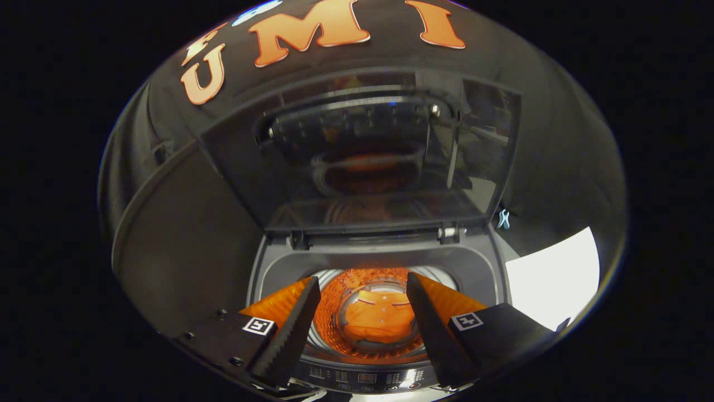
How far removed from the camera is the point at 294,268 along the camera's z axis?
275 millimetres

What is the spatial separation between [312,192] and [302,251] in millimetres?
119

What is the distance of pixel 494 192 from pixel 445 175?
8.8cm

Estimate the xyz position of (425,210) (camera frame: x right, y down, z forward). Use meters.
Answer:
(0.082, 0.009, 0.222)

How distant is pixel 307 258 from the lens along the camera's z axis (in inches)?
10.63

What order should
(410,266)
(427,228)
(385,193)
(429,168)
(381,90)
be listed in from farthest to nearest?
(410,266) → (427,228) → (385,193) → (429,168) → (381,90)

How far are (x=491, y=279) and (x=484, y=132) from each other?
0.212m

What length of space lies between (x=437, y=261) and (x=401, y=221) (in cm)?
11.0

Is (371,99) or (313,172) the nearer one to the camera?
(371,99)

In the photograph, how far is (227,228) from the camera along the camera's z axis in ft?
0.757

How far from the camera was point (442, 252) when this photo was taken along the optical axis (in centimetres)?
24.2

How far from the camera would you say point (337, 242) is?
271 millimetres

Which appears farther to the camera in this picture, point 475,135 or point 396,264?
point 396,264

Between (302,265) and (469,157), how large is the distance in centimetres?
30.6

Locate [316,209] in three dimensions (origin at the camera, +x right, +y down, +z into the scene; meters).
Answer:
(-0.060, 0.006, 0.229)

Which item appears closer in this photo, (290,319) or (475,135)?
(290,319)

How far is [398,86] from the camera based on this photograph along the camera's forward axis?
4.83 inches

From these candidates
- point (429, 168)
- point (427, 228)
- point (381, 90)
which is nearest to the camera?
point (381, 90)

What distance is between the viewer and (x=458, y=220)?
232mm

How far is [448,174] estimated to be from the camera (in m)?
0.181

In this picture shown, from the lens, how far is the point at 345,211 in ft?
0.751

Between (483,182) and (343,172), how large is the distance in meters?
0.172

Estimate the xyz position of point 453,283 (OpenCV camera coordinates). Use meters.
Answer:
(0.157, 0.155, 0.251)
